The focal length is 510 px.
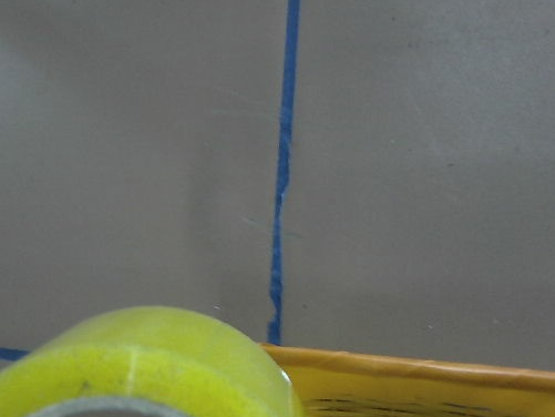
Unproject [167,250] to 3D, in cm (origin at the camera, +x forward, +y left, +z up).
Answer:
(40.1, 8.7, -3.3)

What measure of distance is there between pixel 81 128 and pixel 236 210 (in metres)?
0.17

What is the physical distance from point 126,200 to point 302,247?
156 mm

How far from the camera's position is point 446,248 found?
34.0cm

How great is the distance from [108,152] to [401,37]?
0.830ft

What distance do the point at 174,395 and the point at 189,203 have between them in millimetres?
307

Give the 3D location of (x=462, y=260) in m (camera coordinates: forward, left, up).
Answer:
(0.336, -0.119, -0.033)

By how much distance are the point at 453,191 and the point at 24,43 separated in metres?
0.41

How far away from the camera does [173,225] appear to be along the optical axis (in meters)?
0.40

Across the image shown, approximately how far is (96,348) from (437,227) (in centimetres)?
28.0

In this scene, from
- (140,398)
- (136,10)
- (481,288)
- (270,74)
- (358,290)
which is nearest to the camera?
(140,398)

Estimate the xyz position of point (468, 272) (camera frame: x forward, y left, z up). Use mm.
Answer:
(334, -121, -41)

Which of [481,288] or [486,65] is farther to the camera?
[486,65]

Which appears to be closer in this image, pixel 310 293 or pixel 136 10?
pixel 310 293

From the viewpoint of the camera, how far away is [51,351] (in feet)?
0.35

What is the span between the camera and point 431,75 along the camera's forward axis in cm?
36.4

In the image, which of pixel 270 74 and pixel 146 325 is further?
pixel 270 74

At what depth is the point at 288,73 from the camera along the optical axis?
39.6 centimetres

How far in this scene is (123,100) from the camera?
1.440ft

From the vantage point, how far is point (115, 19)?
1.500ft

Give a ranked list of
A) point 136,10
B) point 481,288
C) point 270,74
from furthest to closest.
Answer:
point 136,10 → point 270,74 → point 481,288

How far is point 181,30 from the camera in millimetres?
433

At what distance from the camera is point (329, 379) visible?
300mm
